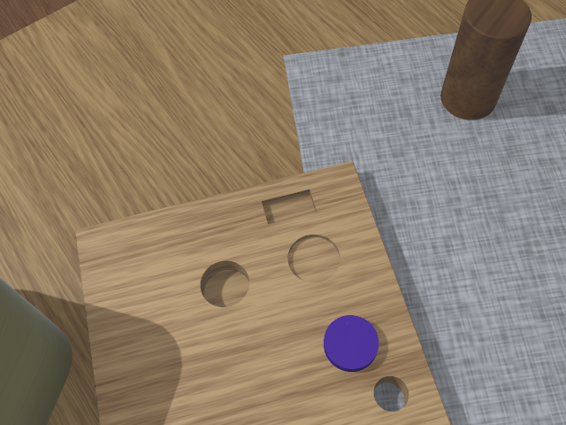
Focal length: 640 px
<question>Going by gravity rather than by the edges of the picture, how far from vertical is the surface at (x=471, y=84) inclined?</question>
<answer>~0 degrees.</answer>
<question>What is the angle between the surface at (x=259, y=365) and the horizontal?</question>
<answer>~0 degrees.</answer>
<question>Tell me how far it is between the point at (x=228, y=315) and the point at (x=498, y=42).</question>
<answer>~8 in.</answer>
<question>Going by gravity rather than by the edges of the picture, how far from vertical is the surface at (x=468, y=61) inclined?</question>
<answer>~0 degrees.</answer>
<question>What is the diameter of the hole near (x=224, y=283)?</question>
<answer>~1 in.</answer>
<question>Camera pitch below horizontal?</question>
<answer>~63 degrees.</answer>
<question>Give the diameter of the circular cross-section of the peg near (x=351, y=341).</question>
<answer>~1 in.</answer>
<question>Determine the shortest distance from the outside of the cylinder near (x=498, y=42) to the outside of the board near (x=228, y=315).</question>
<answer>~3 in.</answer>
